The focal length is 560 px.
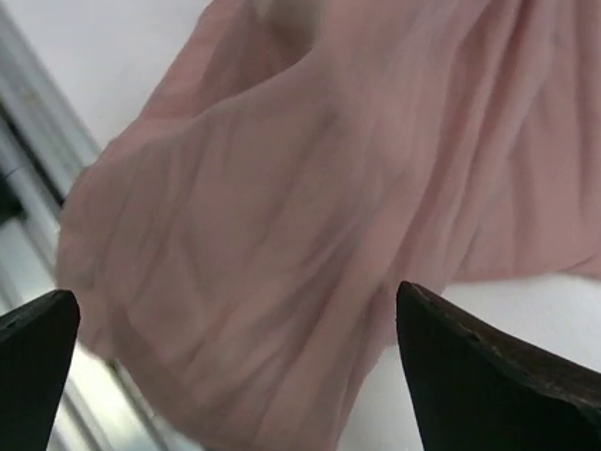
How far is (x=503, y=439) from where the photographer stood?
8.9cm

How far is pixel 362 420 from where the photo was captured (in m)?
0.275

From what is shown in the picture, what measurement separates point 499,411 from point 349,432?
0.197 meters

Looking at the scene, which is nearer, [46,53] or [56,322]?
[56,322]

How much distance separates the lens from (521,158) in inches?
11.79

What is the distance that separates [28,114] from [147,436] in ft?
0.639

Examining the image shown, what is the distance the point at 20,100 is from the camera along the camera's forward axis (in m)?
0.314

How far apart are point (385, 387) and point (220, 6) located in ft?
0.757

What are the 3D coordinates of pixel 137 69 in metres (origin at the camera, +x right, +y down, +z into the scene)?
(-0.095, -0.092, 0.318)

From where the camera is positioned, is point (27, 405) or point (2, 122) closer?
point (27, 405)

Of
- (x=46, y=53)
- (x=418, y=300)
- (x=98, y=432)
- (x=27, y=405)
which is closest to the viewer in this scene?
(x=27, y=405)

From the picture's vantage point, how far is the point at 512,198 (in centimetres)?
29.6

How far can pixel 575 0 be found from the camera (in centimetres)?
32.1

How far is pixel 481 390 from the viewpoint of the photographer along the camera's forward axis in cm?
9.8

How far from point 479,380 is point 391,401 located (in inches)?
7.41

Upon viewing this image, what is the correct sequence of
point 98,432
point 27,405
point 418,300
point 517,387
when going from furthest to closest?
point 98,432 → point 418,300 → point 27,405 → point 517,387

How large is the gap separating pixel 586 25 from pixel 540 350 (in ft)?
0.910

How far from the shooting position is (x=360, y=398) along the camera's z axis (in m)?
0.277

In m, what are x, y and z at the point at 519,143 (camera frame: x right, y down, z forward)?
(0.114, -0.043, 0.301)

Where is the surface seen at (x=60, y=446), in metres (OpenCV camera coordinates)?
(-0.122, 0.112, 0.270)

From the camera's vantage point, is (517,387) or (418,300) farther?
(418,300)

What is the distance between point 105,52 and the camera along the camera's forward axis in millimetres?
321

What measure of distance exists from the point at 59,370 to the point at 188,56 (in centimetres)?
21.8
